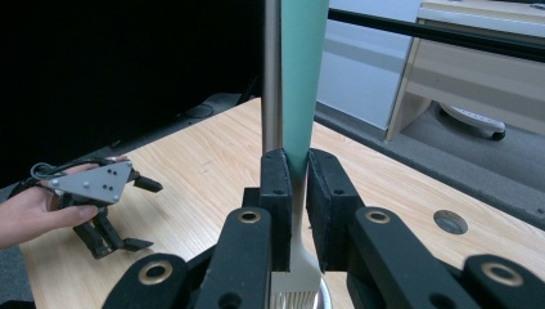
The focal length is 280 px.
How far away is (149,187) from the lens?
0.438 meters

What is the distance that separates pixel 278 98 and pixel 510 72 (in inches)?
54.64

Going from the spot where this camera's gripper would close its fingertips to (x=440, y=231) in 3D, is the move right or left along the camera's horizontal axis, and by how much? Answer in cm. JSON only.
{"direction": "right", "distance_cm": 25.3}

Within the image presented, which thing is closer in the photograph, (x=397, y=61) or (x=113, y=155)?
(x=397, y=61)

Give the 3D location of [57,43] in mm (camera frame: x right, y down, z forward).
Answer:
(-929, -480, 1198)

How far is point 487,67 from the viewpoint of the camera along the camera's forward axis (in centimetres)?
117.1

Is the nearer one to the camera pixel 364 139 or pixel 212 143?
pixel 212 143

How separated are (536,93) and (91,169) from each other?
1491 millimetres

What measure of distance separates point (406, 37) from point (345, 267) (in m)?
1.518

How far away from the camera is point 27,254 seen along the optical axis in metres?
0.405

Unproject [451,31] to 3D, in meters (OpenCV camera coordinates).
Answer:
(0.627, -0.427, 0.966)

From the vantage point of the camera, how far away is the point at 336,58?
1.674 metres

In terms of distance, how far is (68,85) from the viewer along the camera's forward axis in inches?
51.12

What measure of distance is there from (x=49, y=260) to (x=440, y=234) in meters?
0.578

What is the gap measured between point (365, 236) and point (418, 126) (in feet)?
6.458

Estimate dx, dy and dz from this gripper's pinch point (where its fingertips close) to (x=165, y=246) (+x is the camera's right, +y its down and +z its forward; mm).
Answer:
(-168, 131, 303)

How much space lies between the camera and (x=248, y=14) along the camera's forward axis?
1876mm

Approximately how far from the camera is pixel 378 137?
1679mm

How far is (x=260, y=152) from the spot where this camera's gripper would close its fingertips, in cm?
48.2

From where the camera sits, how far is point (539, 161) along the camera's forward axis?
150.5 cm

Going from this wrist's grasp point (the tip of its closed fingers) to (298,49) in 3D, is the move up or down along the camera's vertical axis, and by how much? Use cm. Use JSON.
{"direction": "up", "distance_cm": 3.5}

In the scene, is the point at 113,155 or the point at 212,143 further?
the point at 113,155

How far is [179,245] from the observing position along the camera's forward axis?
0.416 metres

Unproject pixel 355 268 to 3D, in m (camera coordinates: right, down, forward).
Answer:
(0.022, 0.030, 0.073)

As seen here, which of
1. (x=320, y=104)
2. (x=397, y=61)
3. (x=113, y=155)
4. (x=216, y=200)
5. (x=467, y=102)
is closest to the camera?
(x=216, y=200)

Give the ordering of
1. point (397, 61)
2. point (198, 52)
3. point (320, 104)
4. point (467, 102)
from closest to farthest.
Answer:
point (467, 102)
point (397, 61)
point (198, 52)
point (320, 104)

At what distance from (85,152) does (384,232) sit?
174.5 centimetres
